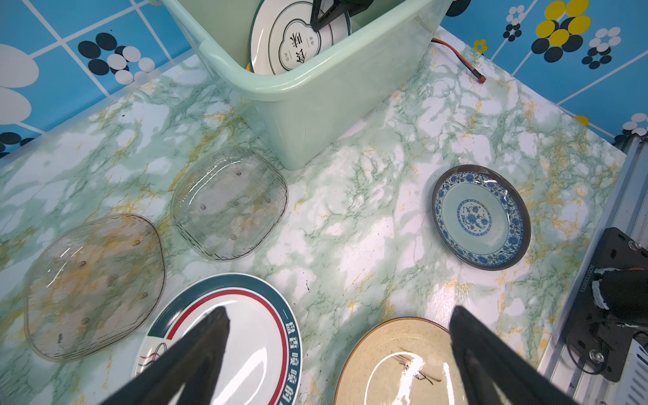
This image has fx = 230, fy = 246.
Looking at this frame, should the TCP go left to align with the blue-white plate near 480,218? No.
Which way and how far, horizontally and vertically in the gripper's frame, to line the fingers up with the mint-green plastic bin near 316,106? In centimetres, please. Move the gripper 2.0 cm to the left and 5.4 cm up.
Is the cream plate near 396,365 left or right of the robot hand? It's right for the cream plate near 396,365.
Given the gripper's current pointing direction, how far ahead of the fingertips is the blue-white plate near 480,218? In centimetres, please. Around 23.5 cm forward.
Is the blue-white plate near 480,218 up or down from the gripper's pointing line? For pointing at the blue-white plate near 480,218, the required vertical shift in the end effector's frame is down.
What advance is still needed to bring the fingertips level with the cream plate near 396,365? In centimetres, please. 9.4 cm more.
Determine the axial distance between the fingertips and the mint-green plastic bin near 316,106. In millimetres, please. The mint-green plastic bin near 316,106: 194 mm.
